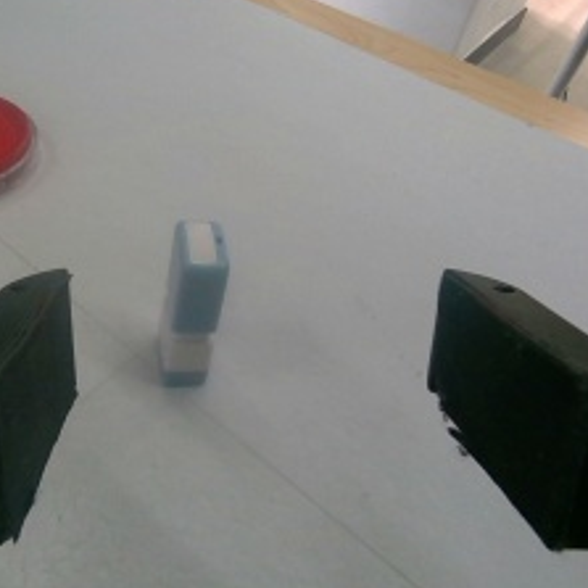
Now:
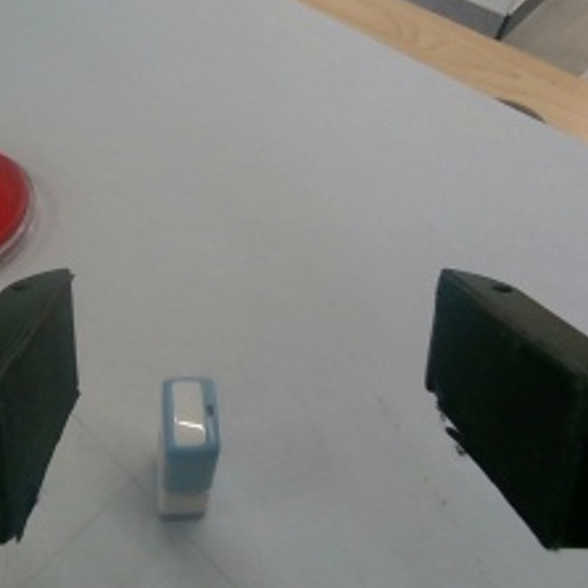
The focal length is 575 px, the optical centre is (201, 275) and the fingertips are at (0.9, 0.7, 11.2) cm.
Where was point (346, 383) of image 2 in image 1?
[327, 286]
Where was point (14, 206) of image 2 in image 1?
[18, 142]
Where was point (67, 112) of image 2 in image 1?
[64, 76]
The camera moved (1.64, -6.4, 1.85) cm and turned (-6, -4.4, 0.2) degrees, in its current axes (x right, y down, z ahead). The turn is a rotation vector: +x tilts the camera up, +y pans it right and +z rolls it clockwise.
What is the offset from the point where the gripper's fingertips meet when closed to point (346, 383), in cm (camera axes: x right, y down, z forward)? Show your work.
Match in image 1: (327, 286)
Lens distortion: small
With the camera's turn undone = (327, 286) rotated by (6, 4.4, -0.2) degrees = (375, 225)
Disparity in y = 225 - 383 = -158 px
Pixels from centre = 225 - 275 = -50 px
Depth = (focal length * move down - pixels from centre * move ahead) / disparity = (575 * (-6.4) - (-50) * 1.85) / (-158) = (-3680 - (-92.5)) / (-158) = -3587.5 / (-158) = 22.7 cm
Right of the camera = (x - centre x) * depth / focal length = (346 - 201) * 22.7 / 575 = 5.7 cm
Down from the camera = (y - centre y) * depth / focal length = (383 - 275) * 22.7 / 575 = 4.3 cm
Offset = (right, down, depth) - fingertips = (5.7, 4.3, 22.7) - (0.9, 0.7, 11.2) = (4.8, 3.6, 11.5) cm
Is that point where the fingertips would close? no
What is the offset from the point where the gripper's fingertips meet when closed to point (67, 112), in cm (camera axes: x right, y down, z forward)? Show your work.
Match in image 1: (64, 76)
Lens distortion: small
With the camera's turn undone = (64, 76) rotated by (6, 4.4, -0.2) degrees = (104, 10)
Disparity in y = 10 - 112 = -102 px
Pixels from centre = 10 - 275 = -265 px
Depth = (focal length * move down - pixels from centre * move ahead) / disparity = (575 * (-6.4) - (-265) * 1.85) / (-102) = (-3680 - (-490.25)) / (-102) = -3189.75 / (-102) = 31.3 cm
Right of the camera = (x - centre x) * depth / focal length = (67 - 201) * 31.3 / 575 = -7.3 cm
Down from the camera = (y - centre y) * depth / focal length = (112 - 275) * 31.3 / 575 = -8.9 cm
Offset = (right, down, depth) - fingertips = (-7.3, -8.9, 31.3) - (0.9, 0.7, 11.2) = (-8.2, -9.6, 20.1) cm
Is that point where the fingertips would close? no
